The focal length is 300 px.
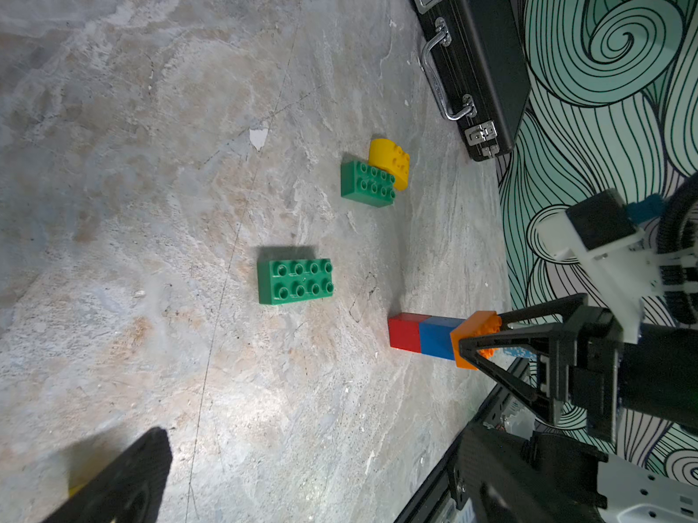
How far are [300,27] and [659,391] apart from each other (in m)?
0.37

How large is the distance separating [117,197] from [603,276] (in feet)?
1.04

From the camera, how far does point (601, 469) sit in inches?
15.46

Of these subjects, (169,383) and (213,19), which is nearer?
(169,383)

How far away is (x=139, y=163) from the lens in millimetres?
173

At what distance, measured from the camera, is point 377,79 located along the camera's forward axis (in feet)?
1.20

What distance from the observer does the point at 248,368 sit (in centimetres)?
22.0

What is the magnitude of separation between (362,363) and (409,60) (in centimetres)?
37.8

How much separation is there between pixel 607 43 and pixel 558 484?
0.67 m

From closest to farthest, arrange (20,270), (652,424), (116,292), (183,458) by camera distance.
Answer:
(20,270) < (116,292) < (183,458) < (652,424)

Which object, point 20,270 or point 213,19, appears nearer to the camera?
point 20,270

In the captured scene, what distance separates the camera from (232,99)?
22.3 centimetres

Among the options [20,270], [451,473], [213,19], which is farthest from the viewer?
[451,473]

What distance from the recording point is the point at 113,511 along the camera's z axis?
0.202 ft

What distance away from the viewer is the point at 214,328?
0.663ft

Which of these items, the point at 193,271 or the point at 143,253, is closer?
the point at 143,253

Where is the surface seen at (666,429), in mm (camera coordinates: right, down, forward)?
(596, 299, 629)

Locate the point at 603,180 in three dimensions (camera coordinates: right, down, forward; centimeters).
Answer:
(47.5, -14.2, 62.5)

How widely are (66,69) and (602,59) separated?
77.9 centimetres

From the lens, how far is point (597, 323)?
0.735 ft

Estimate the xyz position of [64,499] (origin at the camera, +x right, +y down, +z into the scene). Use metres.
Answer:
(-0.150, 0.118, 0.137)

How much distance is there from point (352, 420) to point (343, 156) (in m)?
0.25

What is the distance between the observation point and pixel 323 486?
0.27 metres
